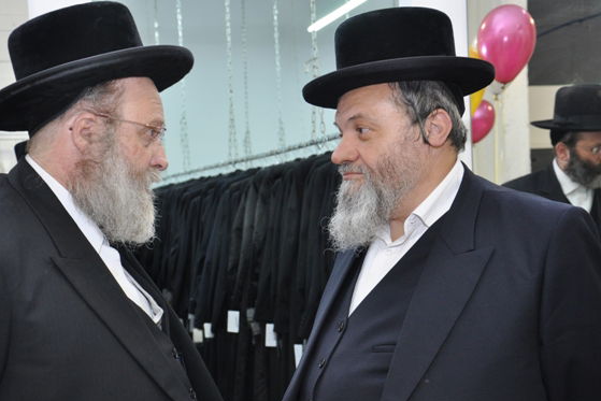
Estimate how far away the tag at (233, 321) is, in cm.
505.0
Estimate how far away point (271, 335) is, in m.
4.597
